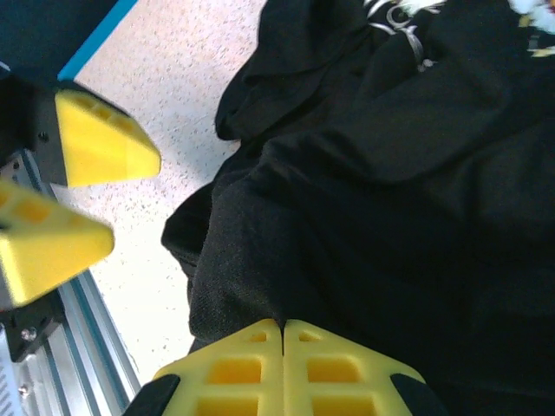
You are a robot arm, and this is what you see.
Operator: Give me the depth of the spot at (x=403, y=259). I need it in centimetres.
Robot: 16.9
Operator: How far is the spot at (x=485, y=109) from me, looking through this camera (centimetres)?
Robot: 17.3
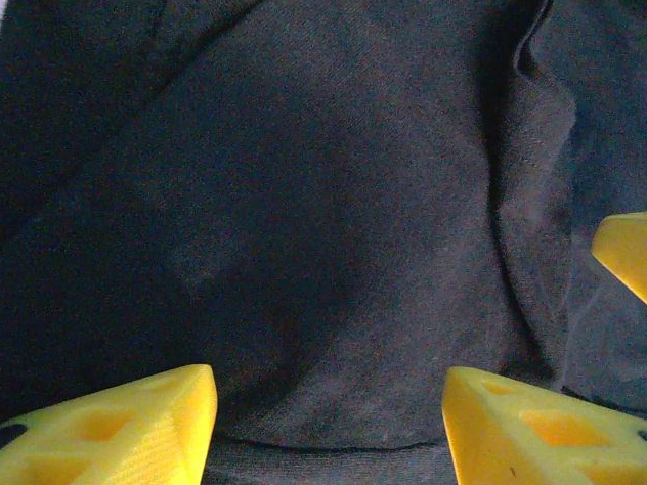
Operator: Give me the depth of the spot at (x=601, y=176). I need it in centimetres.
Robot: 22.6
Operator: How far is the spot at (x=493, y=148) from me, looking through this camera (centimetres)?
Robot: 15.7
